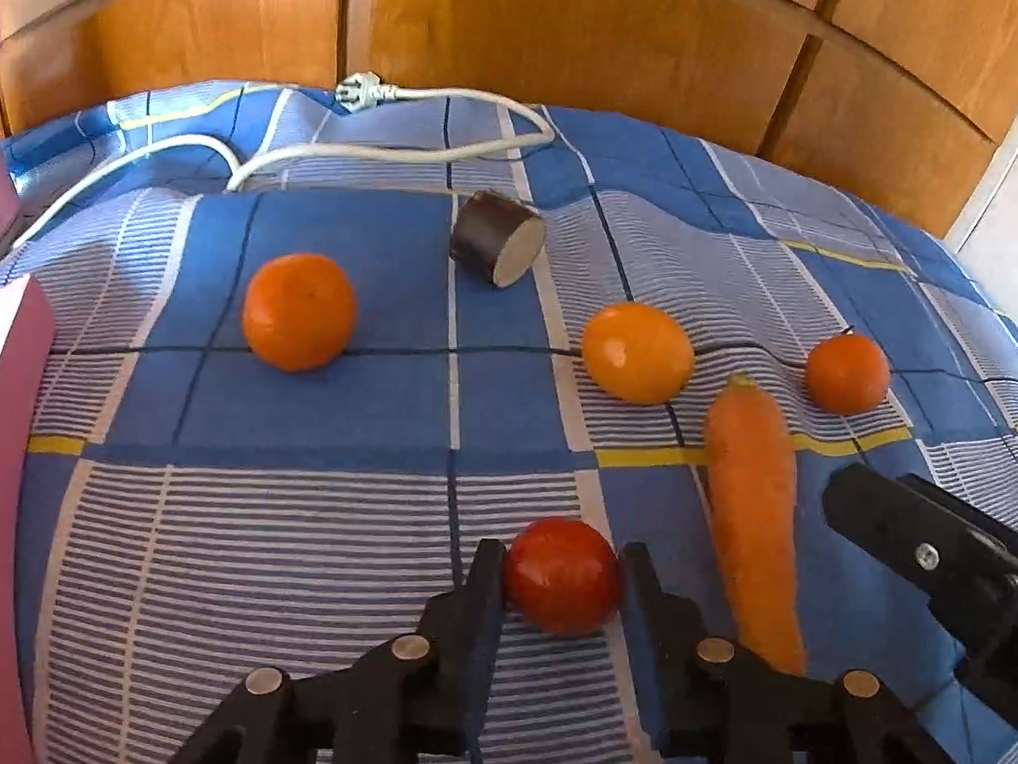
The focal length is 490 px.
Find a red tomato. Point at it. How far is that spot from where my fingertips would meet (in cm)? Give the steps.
Where the fingertips would meet: at (559, 554), depth ≈ 13.1 cm
Red tomato: at (561, 570), depth ≈ 10.4 cm
Ahead = object depth - fingertip depth = 10.4 - 13.1 = -2.7 cm
Right of the fingertips ≈ 0.1 cm
Down from the fingertips ≈ -0.3 cm
Distance = √(ahead² + right² + down²) = √((-2.7)² + 0.1² + (-0.3)²) = 2.7 cm
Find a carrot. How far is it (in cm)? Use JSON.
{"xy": [747, 434], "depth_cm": 14.6}
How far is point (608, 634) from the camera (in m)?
0.121
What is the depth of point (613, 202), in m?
0.240
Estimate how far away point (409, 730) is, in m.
0.062
